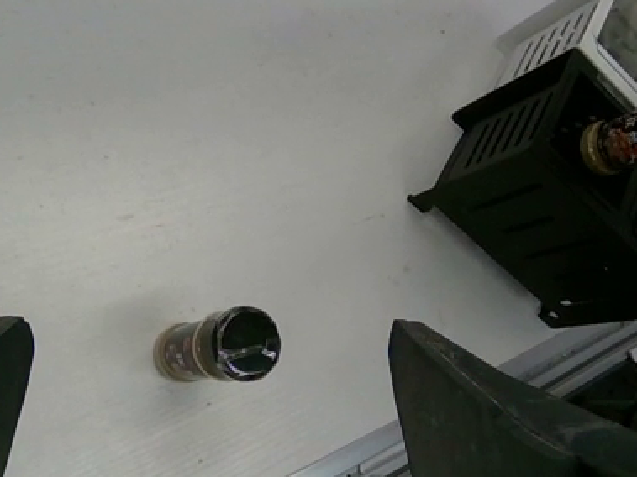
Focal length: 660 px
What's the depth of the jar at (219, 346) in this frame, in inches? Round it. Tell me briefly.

The distance from the camera to the jar at (219, 346) is 14 in.

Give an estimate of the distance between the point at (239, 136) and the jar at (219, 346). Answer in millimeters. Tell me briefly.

Taking depth into account, the point at (239, 136) and the jar at (219, 346) are 206 mm apart.

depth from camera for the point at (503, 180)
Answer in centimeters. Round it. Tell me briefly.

The z-distance from the camera to the point at (503, 180) is 50 cm.

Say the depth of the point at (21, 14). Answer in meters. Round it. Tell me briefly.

Looking through the camera, the point at (21, 14) is about 0.43 m away.

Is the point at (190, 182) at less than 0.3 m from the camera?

no

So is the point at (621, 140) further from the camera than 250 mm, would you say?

yes

